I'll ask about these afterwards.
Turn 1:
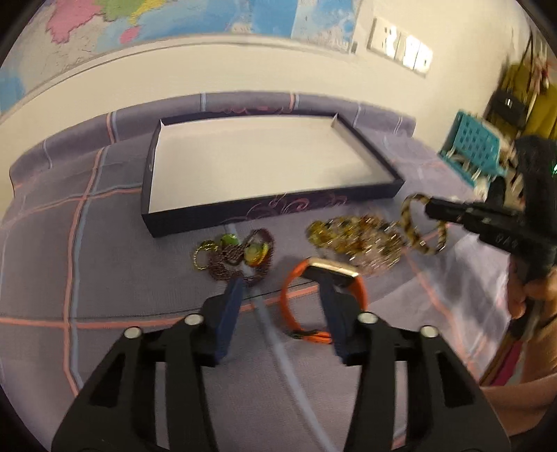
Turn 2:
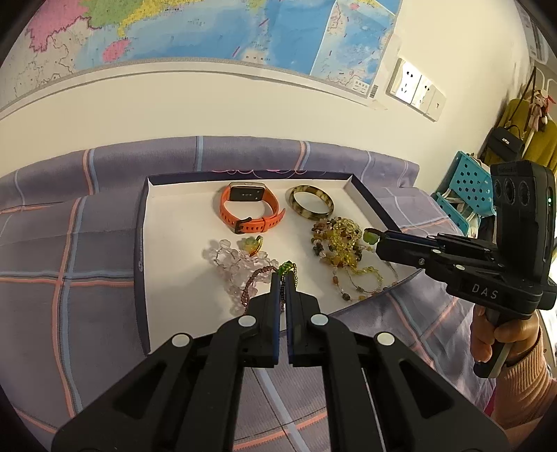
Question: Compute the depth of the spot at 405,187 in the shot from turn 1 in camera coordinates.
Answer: 0.284 m

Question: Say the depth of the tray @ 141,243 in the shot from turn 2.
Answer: 0.154 m

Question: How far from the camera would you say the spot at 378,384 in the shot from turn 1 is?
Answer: 0.044 m

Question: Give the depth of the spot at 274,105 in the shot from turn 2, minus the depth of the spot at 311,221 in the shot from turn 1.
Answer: 0.077 m

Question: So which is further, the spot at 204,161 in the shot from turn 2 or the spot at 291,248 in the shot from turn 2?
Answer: the spot at 204,161 in the shot from turn 2

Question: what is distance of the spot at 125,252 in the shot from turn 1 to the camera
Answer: 0.151 m

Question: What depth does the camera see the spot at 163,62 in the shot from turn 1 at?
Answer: 0.234 m

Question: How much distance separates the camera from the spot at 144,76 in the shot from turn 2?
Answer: 0.178 m

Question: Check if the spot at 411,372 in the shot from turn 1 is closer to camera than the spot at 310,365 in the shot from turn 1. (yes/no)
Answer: yes

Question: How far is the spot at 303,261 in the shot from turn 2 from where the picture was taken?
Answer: 0.217 m

